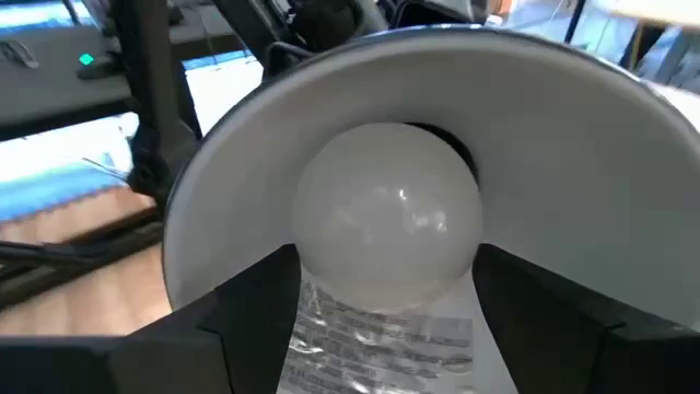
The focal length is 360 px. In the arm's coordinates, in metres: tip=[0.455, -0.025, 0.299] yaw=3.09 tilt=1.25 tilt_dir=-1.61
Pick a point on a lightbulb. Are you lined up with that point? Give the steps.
Lightbulb: at (387, 209)
Where the gripper would land if lowered straight down: (390, 260)
Offset right in the picture ≈ -0.002 m
Offset up in the picture ≈ -0.001 m
Picture right, in the arm's axes = (cos(yaw), sin(yaw)) = (cos(3.09), sin(3.09)) = (-0.999, 0.052)
Picture up, in the arm's axes = (-sin(yaw), cos(yaw)) = (-0.052, -0.999)
Move = offset right * picture right + offset up * picture up = -0.002 * (-0.999, 0.052) + (-0.001) * (-0.052, -0.999) = (0.002, 0.001) m
Target = tip + move = (0.455, -0.025) + (0.002, 0.001) = (0.457, -0.024) m
Distance to move = sqrt(0.002^2 + 0.001^2) = 0.002 m
Lined up (within 0.02 m)? 0.002 < 0.02, so yes
